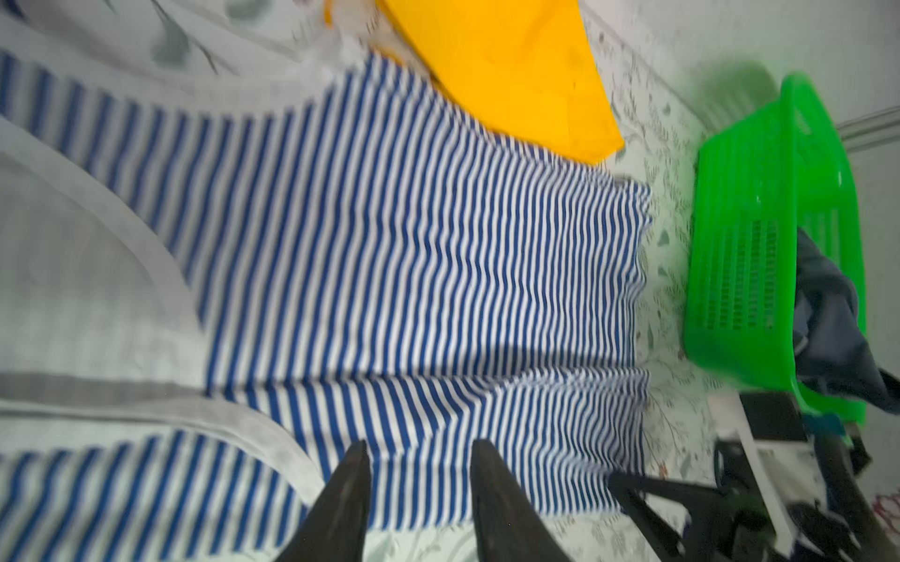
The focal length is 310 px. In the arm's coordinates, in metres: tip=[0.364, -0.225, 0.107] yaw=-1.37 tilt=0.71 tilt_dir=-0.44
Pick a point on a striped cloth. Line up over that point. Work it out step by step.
Striped cloth: at (408, 262)
Spot straight below the gripper: (339, 383)
Error right in the image ≈ 0.046 m
Error up in the image ≈ 0.072 m
Image right, in the arm's axes = (cos(yaw), sin(yaw)) = (cos(-1.37), sin(-1.37)) = (0.199, -0.980)
Image up, in the arm's axes = (-sin(yaw), cos(yaw)) = (0.980, 0.199)
Move = error right × image right + error up × image up = 0.046 × (0.199, -0.980) + 0.072 × (0.980, 0.199) = (0.080, -0.031) m
Target = tip + move = (0.364, -0.225) + (0.080, -0.031) = (0.444, -0.256) m
Length of the move = √(0.080² + (-0.031)²) = 0.086 m
Lined up to begin with (within 0.02 m)? 0.086 ≥ 0.02, so no
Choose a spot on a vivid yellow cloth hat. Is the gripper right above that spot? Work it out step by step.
Vivid yellow cloth hat: at (507, 57)
Spot straight below the gripper: (339, 383)
Error right in the image ≈ 0.126 m
Error up in the image ≈ 0.230 m
Image right, in the arm's axes = (cos(yaw), sin(yaw)) = (cos(-1.37), sin(-1.37)) = (0.199, -0.980)
Image up, in the arm's axes = (-sin(yaw), cos(yaw)) = (0.980, 0.199)
Move = error right × image right + error up × image up = 0.126 × (0.199, -0.980) + 0.230 × (0.980, 0.199) = (0.250, -0.078) m
Target = tip + move = (0.364, -0.225) + (0.250, -0.078) = (0.614, -0.303) m
Length of the move = √(0.250² + (-0.078)²) = 0.262 m
Lined up (within 0.02 m)? 0.262 ≥ 0.02, so no
